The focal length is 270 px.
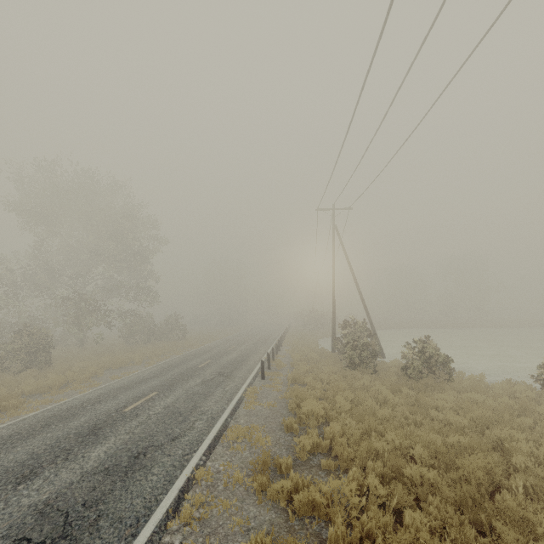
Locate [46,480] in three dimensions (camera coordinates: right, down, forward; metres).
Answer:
(-4.77, 4.41, 5.75)

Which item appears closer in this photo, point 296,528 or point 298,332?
point 296,528

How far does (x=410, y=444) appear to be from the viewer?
704 centimetres

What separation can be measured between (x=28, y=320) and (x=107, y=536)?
1063 inches

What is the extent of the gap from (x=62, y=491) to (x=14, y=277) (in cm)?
2687

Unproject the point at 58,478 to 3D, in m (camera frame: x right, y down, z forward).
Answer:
(-4.56, 4.41, 5.80)

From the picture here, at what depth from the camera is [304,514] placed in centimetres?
494

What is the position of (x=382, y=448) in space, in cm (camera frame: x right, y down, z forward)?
(277, 444, 684)

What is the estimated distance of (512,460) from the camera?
595 centimetres

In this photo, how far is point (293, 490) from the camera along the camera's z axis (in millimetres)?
5406

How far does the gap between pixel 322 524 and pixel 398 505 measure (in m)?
1.67

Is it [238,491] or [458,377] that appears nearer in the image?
[238,491]

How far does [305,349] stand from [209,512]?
56.2 feet

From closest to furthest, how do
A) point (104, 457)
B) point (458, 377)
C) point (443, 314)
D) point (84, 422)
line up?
point (104, 457) < point (84, 422) < point (458, 377) < point (443, 314)

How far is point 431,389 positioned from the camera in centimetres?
1173

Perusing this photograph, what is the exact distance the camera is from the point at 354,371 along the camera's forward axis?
1412 cm

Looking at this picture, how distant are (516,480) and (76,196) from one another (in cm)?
3124

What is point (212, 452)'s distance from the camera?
716 centimetres

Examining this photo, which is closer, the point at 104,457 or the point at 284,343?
the point at 104,457

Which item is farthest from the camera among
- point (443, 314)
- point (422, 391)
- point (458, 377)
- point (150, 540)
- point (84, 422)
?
point (443, 314)
